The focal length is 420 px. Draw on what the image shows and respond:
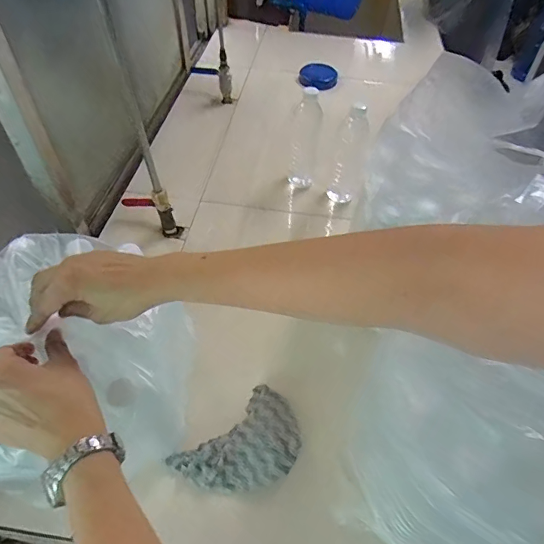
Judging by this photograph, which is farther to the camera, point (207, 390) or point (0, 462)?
point (207, 390)

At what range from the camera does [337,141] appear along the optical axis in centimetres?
88.1

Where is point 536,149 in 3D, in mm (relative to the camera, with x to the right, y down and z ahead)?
(367, -170, 577)

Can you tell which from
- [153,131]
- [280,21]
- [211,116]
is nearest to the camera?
[153,131]

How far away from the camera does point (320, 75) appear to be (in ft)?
4.162

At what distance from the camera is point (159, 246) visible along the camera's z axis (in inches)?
32.09

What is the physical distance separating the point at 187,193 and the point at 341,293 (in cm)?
66.1

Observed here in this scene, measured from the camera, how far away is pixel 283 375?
661 mm

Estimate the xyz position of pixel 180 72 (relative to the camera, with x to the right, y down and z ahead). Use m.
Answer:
(-0.264, -0.576, 1.217)

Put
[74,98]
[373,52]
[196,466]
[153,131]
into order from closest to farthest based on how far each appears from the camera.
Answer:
[196,466] < [74,98] < [153,131] < [373,52]

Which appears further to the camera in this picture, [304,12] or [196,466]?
[304,12]

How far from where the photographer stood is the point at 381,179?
0.646m

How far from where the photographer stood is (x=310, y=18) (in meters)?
1.712

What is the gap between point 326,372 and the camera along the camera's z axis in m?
0.659

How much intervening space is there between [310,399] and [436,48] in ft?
5.374

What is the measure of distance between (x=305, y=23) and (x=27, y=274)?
65.82 inches

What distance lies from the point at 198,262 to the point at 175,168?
1046 millimetres

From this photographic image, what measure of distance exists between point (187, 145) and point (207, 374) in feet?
2.851

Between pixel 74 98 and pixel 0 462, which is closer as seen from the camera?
pixel 0 462

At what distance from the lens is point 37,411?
0.323 meters

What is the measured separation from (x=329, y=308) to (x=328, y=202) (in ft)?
2.084

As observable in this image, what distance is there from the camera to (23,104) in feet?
1.880

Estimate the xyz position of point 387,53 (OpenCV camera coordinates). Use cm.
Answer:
(44.5, -84.2, 160.7)
